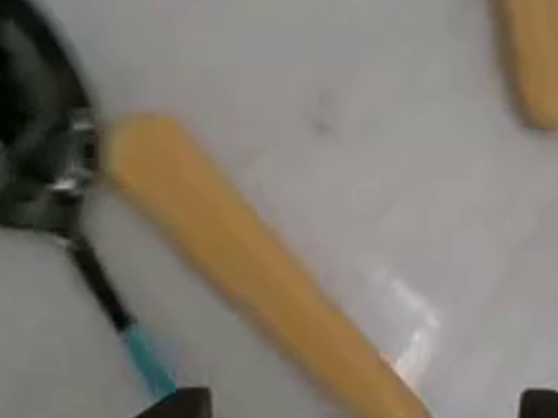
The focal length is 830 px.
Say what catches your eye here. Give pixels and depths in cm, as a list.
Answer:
- orange handle [266, 307]: 19.0 cm

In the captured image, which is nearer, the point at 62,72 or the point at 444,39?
the point at 62,72

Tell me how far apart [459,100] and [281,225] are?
2.20 inches

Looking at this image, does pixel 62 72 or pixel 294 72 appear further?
pixel 294 72

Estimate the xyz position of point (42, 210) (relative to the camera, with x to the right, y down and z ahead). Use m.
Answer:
(-0.052, 0.001, 0.184)

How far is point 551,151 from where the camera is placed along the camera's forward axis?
214mm

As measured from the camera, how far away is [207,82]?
0.20m

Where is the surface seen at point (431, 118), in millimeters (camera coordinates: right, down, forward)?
(38, -22, 210)

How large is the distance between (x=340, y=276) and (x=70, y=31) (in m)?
0.09

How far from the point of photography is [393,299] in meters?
0.20

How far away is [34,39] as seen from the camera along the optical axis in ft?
0.58

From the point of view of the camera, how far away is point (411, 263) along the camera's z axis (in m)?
0.20

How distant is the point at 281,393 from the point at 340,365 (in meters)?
0.02

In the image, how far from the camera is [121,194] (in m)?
0.20

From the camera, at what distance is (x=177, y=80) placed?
201 mm

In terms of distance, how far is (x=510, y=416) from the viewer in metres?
0.20

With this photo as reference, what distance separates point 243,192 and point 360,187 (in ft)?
0.10
